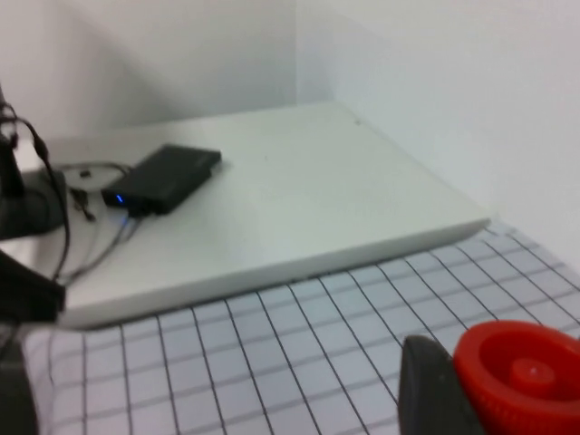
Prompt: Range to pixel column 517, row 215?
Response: 0.691 m

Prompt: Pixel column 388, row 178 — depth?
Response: 0.876 m

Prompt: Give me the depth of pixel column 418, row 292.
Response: 0.621 m

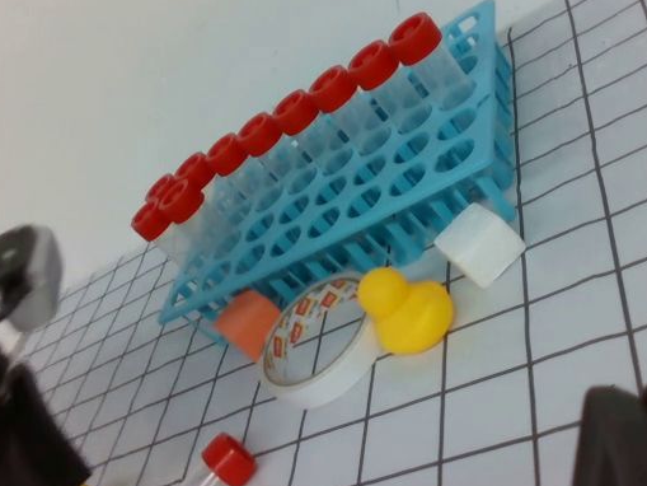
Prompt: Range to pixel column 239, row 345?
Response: 0.476 m

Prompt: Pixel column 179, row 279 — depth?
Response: 0.530 m

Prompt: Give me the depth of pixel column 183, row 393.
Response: 0.519 m

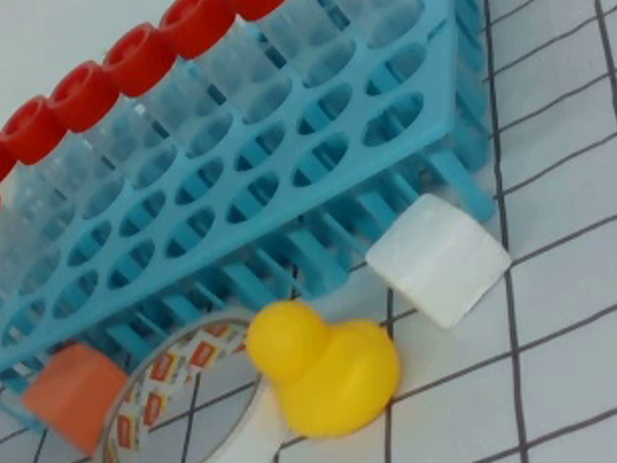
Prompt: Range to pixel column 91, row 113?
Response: 0.489 m

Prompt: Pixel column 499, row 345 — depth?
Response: 0.387 m

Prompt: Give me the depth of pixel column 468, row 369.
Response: 0.388 m

